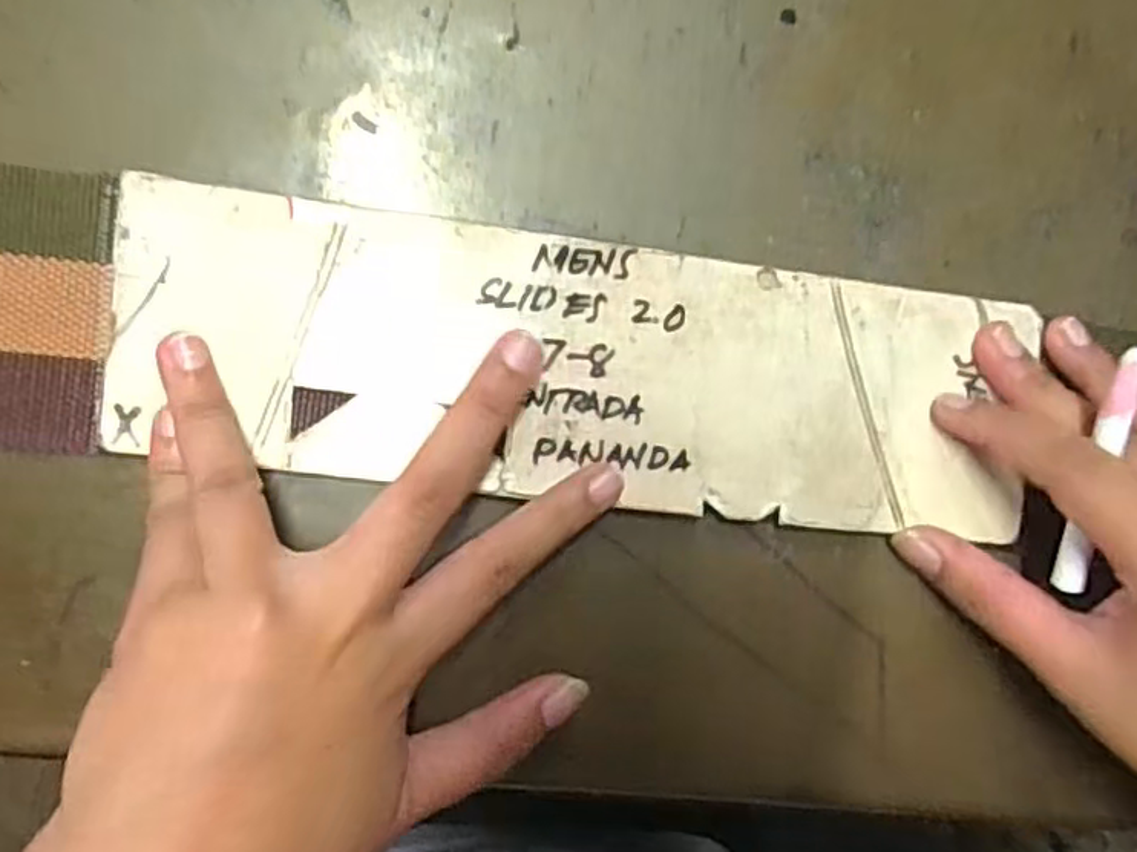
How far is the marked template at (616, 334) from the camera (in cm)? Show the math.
Opposite edges: (112, 251), (1038, 352)
Real size ≈ 27.0 cm
Size in pixels = √((1038 − 112)² + (352 − 251)²) = 931 px
Focal length ≈ 900 px
Depth = focal length × real size / size in pixels = 900 × 27.0 / 931 = 26.1 cm
